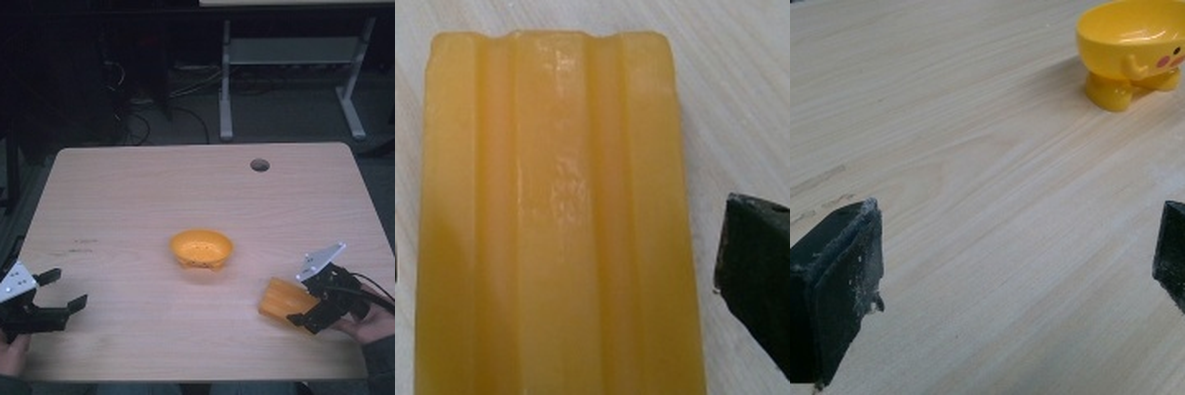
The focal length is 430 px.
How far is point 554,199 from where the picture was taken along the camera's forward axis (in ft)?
0.368

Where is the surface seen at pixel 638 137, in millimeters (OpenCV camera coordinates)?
(12, -16, 121)

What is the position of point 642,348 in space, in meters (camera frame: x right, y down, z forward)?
(0.011, 0.036, 0.109)

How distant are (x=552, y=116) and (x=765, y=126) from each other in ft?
0.272

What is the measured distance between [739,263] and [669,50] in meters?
0.064

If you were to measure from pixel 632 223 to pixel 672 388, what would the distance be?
40mm

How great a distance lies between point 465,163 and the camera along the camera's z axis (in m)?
0.109

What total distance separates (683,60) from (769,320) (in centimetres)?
10.4

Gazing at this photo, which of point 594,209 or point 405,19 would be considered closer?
point 594,209

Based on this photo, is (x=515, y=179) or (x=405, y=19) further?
(x=405, y=19)

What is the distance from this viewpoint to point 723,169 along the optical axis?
0.512 ft

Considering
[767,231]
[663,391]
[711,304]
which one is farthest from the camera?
[711,304]

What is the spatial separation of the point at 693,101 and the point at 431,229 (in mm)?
102

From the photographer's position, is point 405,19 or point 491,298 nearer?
point 491,298

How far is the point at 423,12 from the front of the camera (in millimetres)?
149

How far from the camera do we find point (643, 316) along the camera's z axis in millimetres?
111

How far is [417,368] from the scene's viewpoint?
0.324 feet

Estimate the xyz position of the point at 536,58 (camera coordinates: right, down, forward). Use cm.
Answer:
(-1.6, -3.9, 11.9)

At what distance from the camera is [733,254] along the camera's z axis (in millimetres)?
96

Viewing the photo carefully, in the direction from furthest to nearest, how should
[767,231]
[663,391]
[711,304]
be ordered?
[711,304]
[663,391]
[767,231]

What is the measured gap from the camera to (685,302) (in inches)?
4.47

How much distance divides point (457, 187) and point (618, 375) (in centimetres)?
6.1

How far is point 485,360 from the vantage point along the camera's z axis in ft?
0.333
